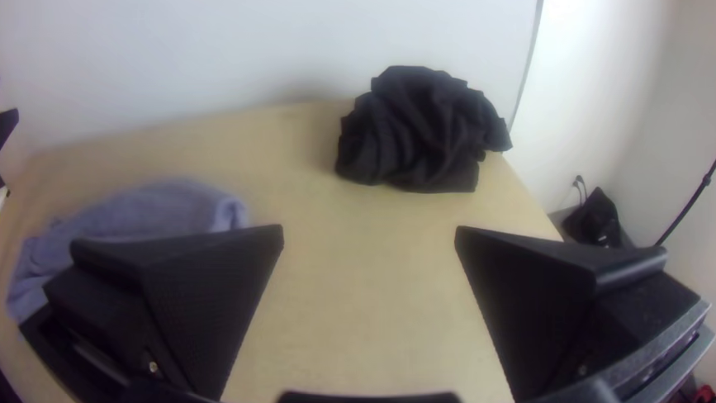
Q1. I need to know which of the surface at (x=584, y=111) and the shirt at (x=151, y=211) is farther from the camera.
(1) the surface at (x=584, y=111)
(2) the shirt at (x=151, y=211)
A1. (1) the surface at (x=584, y=111)

Q2. How far does the camera sit from the surface at (x=457, y=47)?
(1) 165.7 cm
(2) 32.8 cm
(3) 96.6 cm
(4) 56.3 cm
A2. (4) 56.3 cm

Q3. Between the surface at (x=476, y=44) and the shirt at (x=151, y=211), how far is it?
(1) 47.4 cm
(2) 71.4 cm
A3. (2) 71.4 cm

Q4. is the surface at (x=381, y=123) nearer to camera compared to the surface at (x=161, y=33)
(1) No
(2) Yes
A4. (2) Yes

Q5. At what distance from the camera does the surface at (x=391, y=153) appear?
(1) 31.5 cm
(2) 48.0 cm
(3) 73.1 cm
(4) 111.2 cm
A5. (1) 31.5 cm

Q6. Would the surface at (x=476, y=44) be farther from the viewpoint than the surface at (x=258, y=282)?
(1) No
(2) Yes
A6. (2) Yes

Q7. How far do you reckon the surface at (x=584, y=111) is from the surface at (x=381, y=123)?
(1) 92.8 cm
(2) 52.8 cm
A7. (1) 92.8 cm

